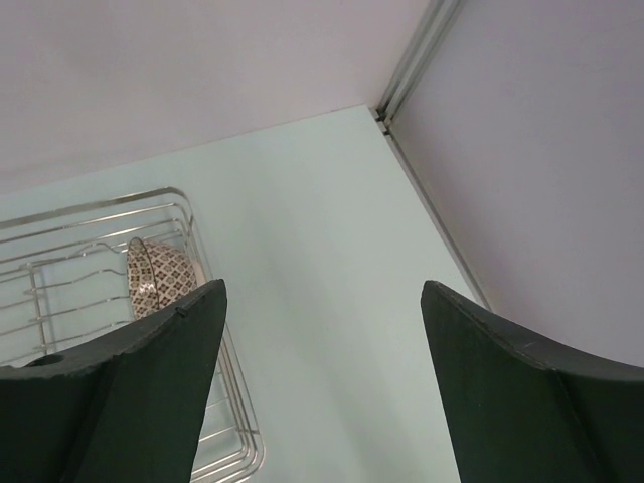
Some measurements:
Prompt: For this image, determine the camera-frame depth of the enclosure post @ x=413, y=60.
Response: 602 millimetres

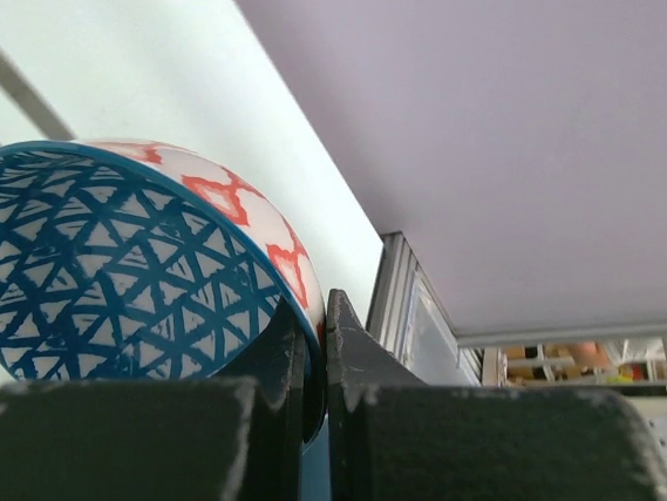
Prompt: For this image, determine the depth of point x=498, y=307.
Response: 850 millimetres

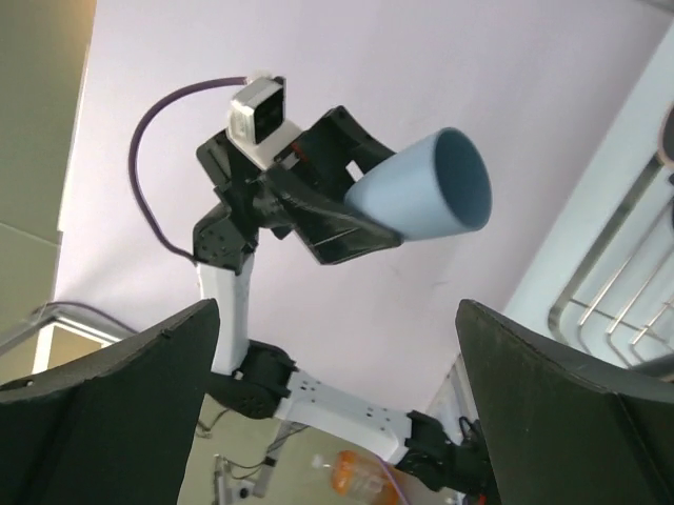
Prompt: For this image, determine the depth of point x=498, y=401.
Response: 111 millimetres

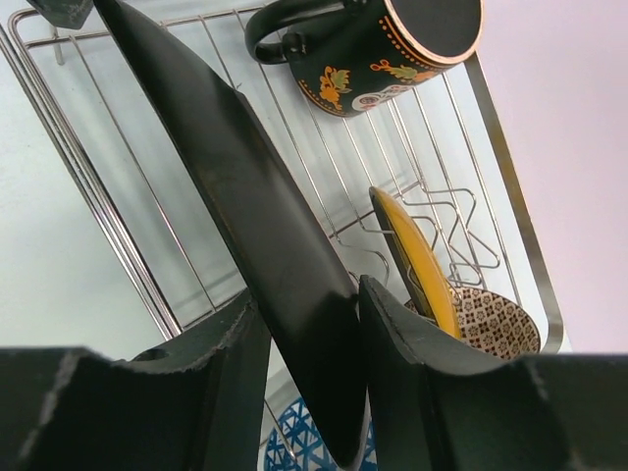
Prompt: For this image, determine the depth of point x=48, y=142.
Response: 242 millimetres

